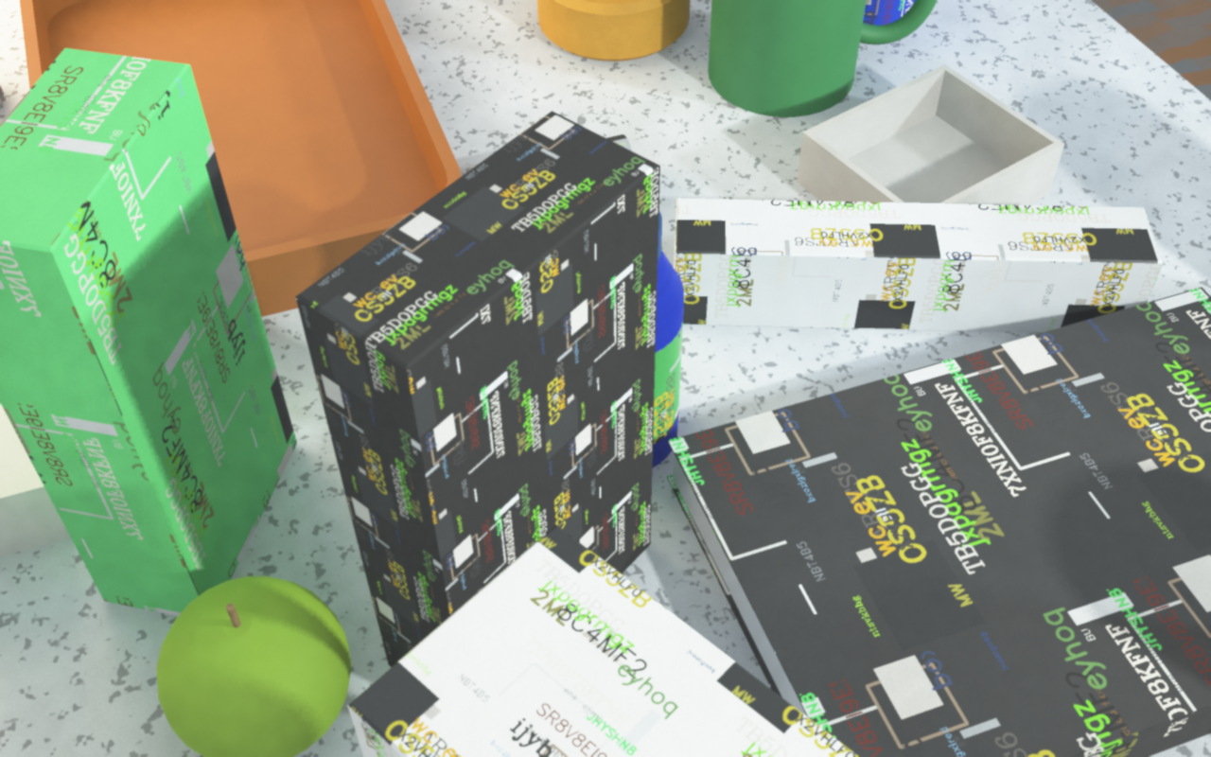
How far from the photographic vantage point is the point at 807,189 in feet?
2.118

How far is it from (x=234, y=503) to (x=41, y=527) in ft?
0.255

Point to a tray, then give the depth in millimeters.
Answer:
(930, 149), 662 millimeters

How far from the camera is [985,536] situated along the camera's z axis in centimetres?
48.2

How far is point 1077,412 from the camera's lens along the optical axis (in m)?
0.521

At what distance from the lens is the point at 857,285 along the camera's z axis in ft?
1.851

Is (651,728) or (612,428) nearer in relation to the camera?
(651,728)

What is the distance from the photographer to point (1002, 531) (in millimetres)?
483

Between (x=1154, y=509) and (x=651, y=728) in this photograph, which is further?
(x=1154, y=509)

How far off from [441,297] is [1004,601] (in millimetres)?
239

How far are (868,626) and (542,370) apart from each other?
0.525 ft

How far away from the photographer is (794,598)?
46.5cm

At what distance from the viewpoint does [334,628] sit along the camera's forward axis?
17.27 inches

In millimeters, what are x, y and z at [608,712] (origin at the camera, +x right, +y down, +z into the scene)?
(1, 73, 292)

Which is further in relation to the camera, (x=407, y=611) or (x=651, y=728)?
(x=407, y=611)

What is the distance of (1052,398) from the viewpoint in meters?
0.525

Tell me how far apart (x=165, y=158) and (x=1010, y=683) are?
12.42 inches

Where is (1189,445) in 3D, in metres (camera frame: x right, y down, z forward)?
(0.221, 0.025, 0.509)
